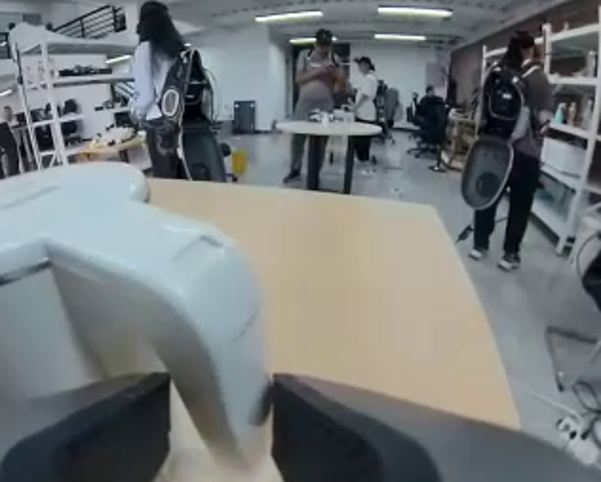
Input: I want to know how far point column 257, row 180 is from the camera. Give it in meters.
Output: 3.439 meters
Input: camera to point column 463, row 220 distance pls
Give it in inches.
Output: 108.5 inches
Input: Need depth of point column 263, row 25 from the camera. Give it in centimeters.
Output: 467.6 centimeters
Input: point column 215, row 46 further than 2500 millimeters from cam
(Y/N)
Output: Y
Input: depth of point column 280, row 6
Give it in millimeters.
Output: 4412 millimeters
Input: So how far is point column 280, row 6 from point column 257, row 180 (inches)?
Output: 145.0 inches
